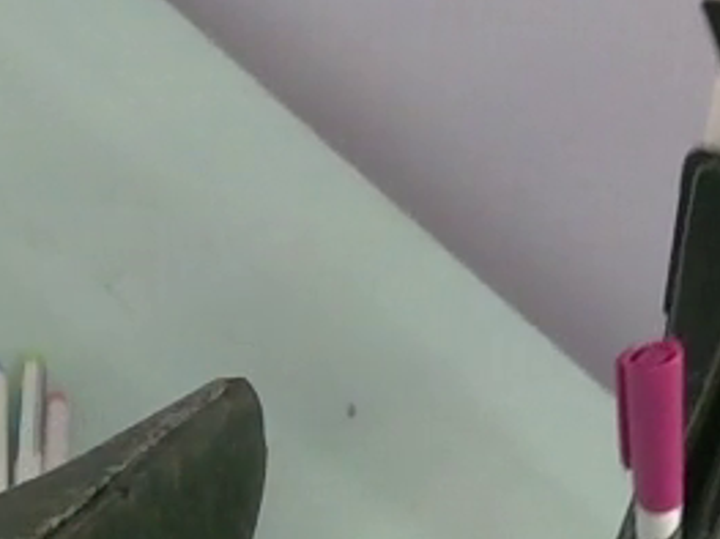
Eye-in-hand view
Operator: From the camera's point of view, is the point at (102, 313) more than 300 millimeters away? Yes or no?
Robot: Yes.
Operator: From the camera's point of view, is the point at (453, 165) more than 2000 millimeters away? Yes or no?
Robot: No.
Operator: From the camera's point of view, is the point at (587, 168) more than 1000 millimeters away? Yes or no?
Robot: No.
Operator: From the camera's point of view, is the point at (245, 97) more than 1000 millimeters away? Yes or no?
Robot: No.
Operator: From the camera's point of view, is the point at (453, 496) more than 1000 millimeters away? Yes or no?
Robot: No.
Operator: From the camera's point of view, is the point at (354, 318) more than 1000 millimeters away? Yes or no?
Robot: No.
